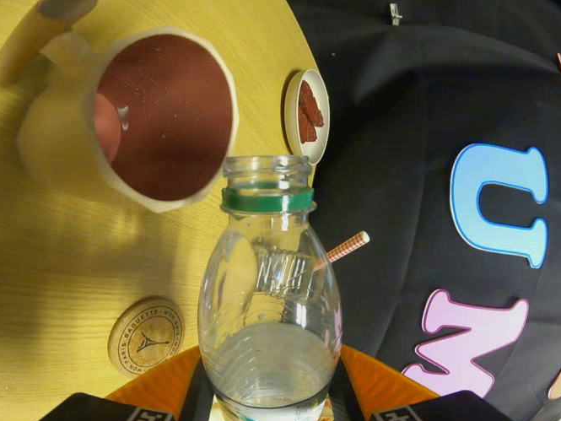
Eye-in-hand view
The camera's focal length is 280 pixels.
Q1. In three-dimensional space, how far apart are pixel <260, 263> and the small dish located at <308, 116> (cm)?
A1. 51.2 centimetres

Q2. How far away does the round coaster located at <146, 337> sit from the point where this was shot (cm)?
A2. 22.2 centimetres

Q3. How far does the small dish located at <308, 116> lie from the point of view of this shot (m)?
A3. 0.535 metres

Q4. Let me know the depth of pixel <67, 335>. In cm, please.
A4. 14.6 centimetres

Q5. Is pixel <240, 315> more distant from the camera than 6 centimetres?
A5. yes

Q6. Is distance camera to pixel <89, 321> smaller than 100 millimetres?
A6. no

